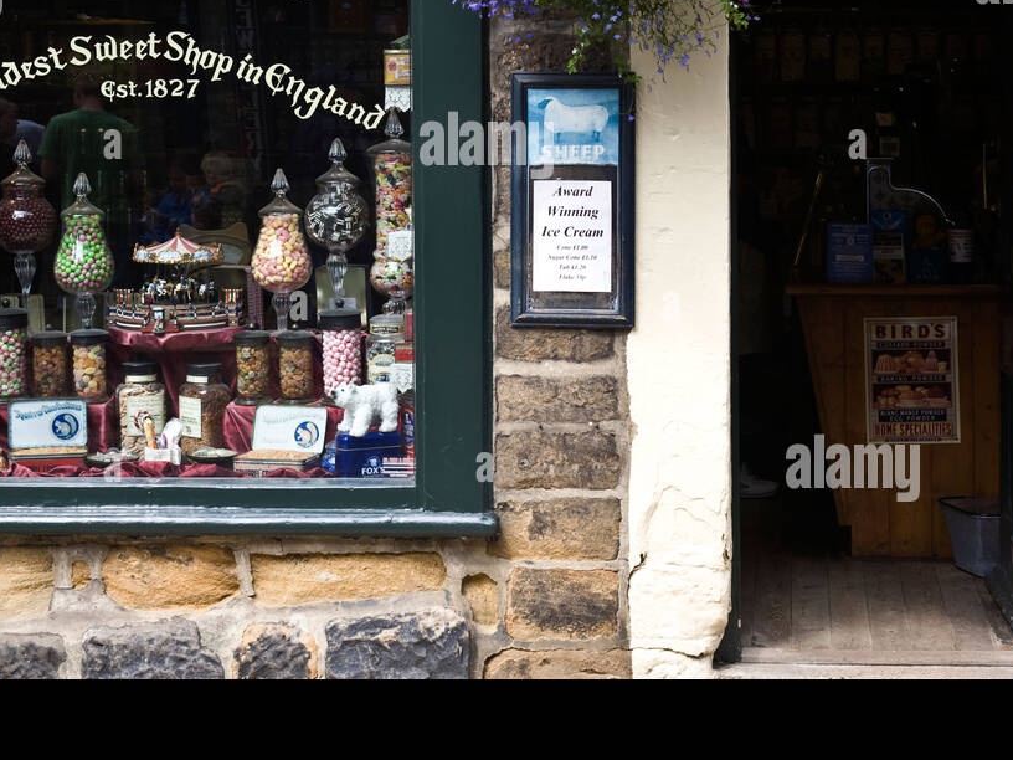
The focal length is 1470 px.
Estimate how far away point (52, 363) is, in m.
5.078
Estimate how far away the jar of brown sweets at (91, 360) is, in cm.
506.2
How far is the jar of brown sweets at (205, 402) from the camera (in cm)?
502.3
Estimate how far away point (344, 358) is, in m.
4.984
